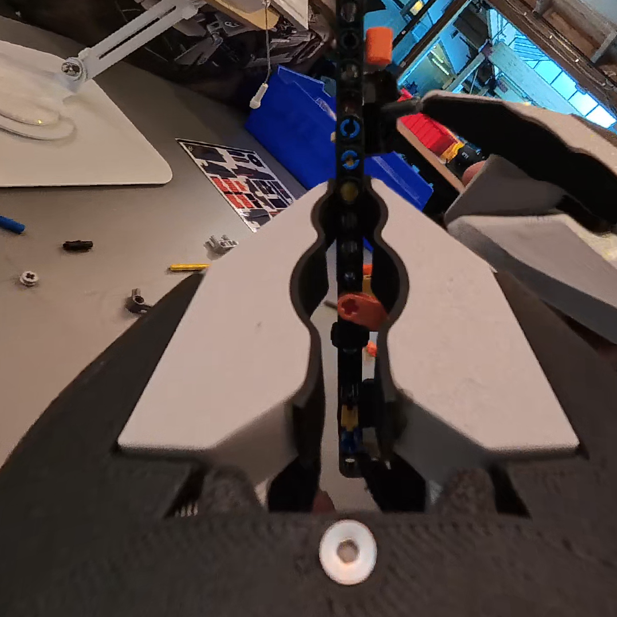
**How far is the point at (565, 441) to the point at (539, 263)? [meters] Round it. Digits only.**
0.05

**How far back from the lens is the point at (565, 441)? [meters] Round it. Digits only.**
0.06

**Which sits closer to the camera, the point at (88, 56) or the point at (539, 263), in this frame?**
point at (539, 263)

